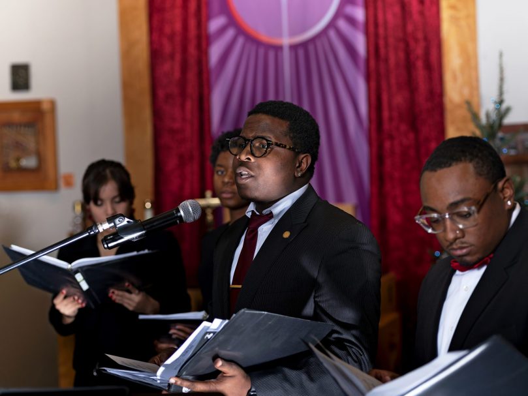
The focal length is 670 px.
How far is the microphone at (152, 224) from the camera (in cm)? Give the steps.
Edge pixels: (101, 240), (201, 207)
True size across the line of sight ≈ 30.1 cm
Apparent size = √((201 − 101)² + (240 − 207)²) = 105 px
Distance from the camera = focal length × true size ÷ apparent size = 670 × 30.1 ÷ 105 = 192.1 cm
